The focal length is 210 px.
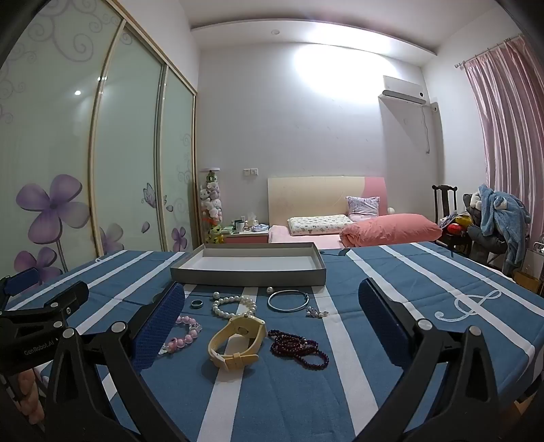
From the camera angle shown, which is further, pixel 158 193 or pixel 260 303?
pixel 158 193

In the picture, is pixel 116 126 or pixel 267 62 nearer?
pixel 116 126

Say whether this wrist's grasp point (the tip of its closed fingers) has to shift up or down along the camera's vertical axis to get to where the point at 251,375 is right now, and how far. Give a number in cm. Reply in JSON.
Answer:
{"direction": "down", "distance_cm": 12.7}

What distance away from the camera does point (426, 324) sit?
2.19 inches

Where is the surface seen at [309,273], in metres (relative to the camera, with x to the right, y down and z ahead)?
(0.071, 0.099, 0.382)

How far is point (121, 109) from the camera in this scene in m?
0.994

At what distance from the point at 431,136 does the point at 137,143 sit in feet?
11.921

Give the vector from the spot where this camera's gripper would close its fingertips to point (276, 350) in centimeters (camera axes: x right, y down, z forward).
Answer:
(0.5, 11.8, 8.6)

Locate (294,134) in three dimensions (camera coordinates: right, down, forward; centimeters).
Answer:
(26.6, -103.1, 234.9)

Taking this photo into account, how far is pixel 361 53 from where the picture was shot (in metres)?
2.146

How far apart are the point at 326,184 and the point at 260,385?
7.757 feet

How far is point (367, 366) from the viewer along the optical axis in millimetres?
172

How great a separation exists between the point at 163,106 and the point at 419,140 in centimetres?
319.0

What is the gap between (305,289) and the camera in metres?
0.377

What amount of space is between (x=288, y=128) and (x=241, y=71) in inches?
41.39

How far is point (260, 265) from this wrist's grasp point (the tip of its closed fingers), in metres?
0.395

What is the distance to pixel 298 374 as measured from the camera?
177 millimetres

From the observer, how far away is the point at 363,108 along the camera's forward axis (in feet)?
7.475

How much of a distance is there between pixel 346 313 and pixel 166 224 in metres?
1.765

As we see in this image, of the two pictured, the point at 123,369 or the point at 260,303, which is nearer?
the point at 123,369

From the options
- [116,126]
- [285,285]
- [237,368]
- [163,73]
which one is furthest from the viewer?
[163,73]

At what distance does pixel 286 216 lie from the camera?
2401mm

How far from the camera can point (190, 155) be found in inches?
90.53

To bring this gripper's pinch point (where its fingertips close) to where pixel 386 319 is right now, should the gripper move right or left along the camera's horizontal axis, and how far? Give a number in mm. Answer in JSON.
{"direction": "right", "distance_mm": 47}

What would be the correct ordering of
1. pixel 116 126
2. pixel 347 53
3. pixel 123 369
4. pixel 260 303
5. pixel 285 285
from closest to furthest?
pixel 123 369 → pixel 260 303 → pixel 285 285 → pixel 116 126 → pixel 347 53

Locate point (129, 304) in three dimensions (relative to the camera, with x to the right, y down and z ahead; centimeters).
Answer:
(-26.3, 15.5, 30.0)

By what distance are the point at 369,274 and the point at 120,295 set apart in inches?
20.82
